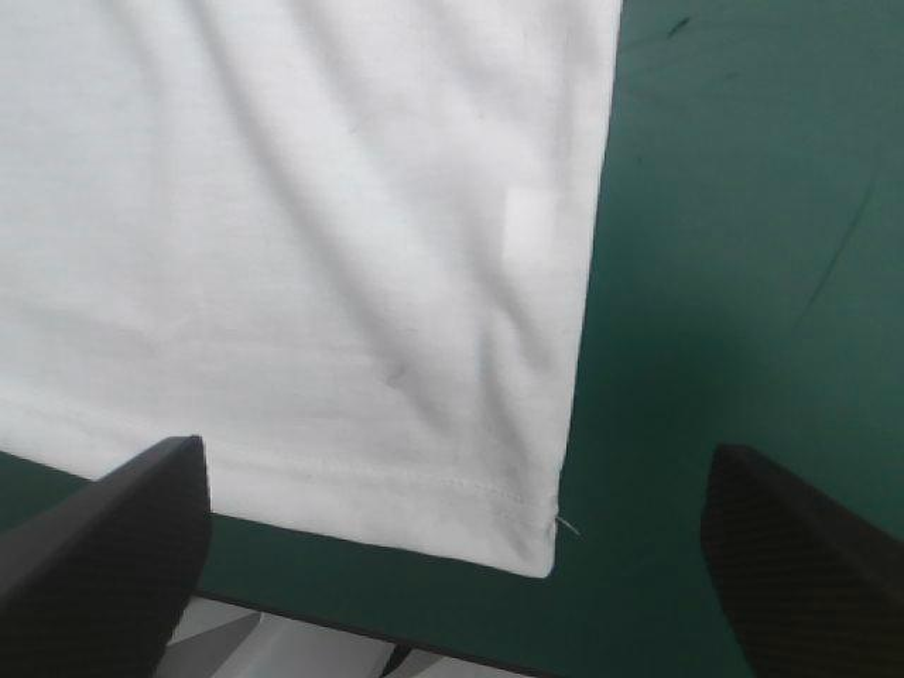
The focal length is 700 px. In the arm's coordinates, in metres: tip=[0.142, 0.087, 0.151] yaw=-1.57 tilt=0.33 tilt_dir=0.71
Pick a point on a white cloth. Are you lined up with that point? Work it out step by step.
White cloth: at (297, 225)
Going straight down, the gripper lands at: (512, 393)
Error right in the image ≈ -0.063 m
Error up in the image ≈ 0.045 m
Image right, in the arm's axes = (cos(yaw), sin(yaw)) = (cos(-1.57), sin(-1.57)) = (0.001, -1.000)
Image up, in the arm's axes = (-sin(yaw), cos(yaw)) = (1.000, 0.001)
Move = error right × image right + error up × image up = -0.063 × (0.001, -1.000) + 0.045 × (1.000, 0.001) = (0.045, 0.063) m
New position = tip + move = (0.142, 0.087) + (0.045, 0.063) = (0.187, 0.150) m
Distance to move = √(0.045² + 0.063²) = 0.077 m
Lined up (within 0.02 m)? 0.077 ≥ 0.02, so no
